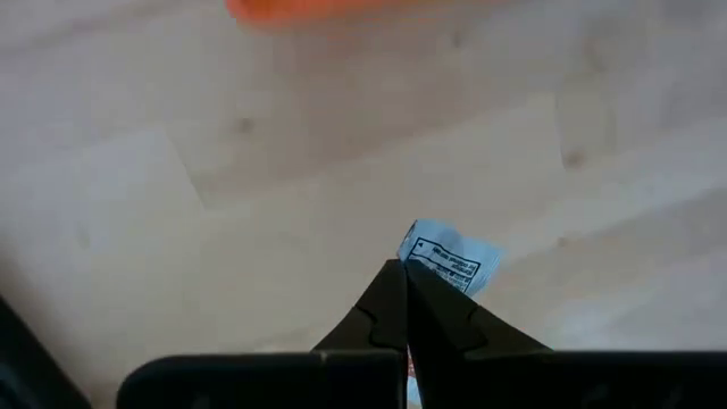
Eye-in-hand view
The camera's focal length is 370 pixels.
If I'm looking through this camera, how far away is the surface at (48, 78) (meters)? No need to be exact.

0.16 m

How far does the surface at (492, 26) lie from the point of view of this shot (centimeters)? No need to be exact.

18 cm

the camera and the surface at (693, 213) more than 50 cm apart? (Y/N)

N

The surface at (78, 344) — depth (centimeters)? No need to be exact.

20 cm

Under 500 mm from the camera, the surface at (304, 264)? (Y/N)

Y

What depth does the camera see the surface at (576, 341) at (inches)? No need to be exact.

10 in

